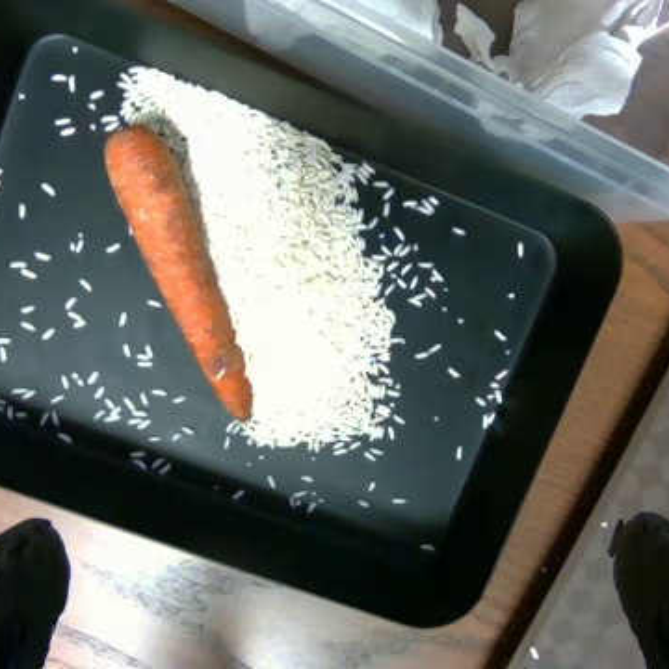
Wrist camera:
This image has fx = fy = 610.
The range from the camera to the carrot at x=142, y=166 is 24 centimetres.
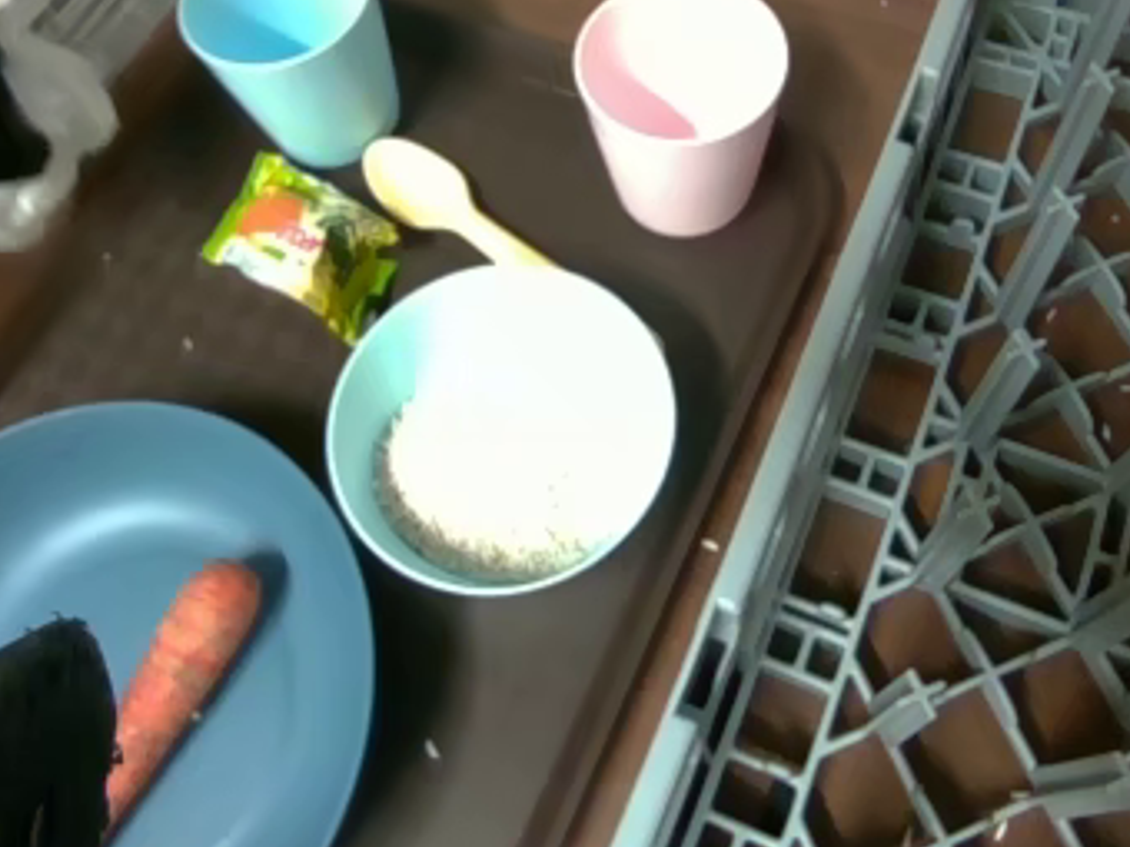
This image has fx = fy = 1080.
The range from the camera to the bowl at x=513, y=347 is 41 centimetres.
